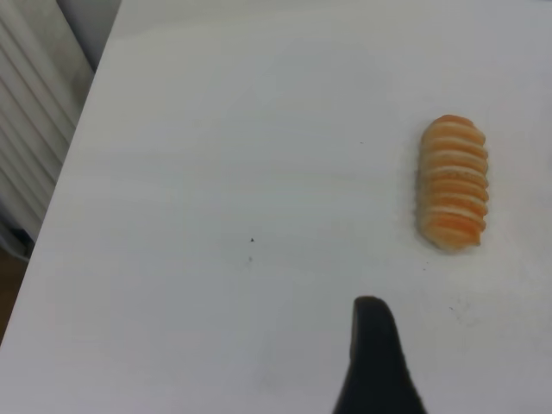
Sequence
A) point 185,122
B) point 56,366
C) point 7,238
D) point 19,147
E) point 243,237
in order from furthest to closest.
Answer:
1. point 7,238
2. point 19,147
3. point 185,122
4. point 243,237
5. point 56,366

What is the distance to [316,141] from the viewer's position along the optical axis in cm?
57.3

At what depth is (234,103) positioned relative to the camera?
0.60 metres

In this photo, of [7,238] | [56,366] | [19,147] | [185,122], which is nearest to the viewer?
[56,366]

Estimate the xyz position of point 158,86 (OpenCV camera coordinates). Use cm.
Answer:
(-14.4, -14.8, 62.0)

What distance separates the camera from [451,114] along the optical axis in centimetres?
58.4

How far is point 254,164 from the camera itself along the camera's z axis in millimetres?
561

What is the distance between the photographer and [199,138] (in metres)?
0.58

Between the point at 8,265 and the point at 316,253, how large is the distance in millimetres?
1206

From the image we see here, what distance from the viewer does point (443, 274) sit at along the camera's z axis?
0.49m

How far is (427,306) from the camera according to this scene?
476mm

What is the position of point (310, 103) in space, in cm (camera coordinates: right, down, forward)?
(3.3, -12.5, 60.0)

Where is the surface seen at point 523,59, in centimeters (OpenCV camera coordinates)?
(28.0, -17.8, 61.8)

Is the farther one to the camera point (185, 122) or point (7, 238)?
point (7, 238)

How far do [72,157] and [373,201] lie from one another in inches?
12.79

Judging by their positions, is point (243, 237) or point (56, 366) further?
point (243, 237)

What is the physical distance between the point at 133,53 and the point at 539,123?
1.556 ft

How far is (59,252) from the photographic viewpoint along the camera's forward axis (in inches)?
20.40

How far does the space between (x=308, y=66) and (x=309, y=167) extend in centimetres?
14.4

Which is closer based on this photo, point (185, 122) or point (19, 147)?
point (185, 122)

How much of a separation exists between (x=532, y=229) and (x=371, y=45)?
0.29 metres

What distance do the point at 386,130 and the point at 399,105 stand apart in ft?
0.13

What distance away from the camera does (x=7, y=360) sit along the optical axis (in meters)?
0.47
